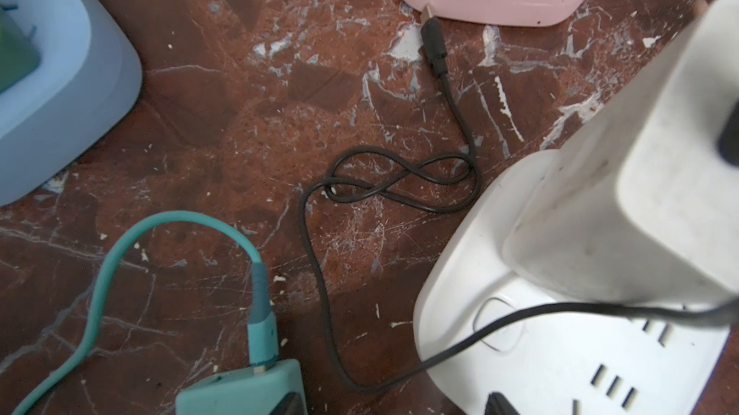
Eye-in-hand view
Input: Which vertical edge of the frame is not the closest one to the teal plug seen at 224,406, left or right?
Output: Right
Input: Which has less clearance from the photo's top edge, the marble seen at 285,70 or the teal plug seen at 224,406?
Output: The marble
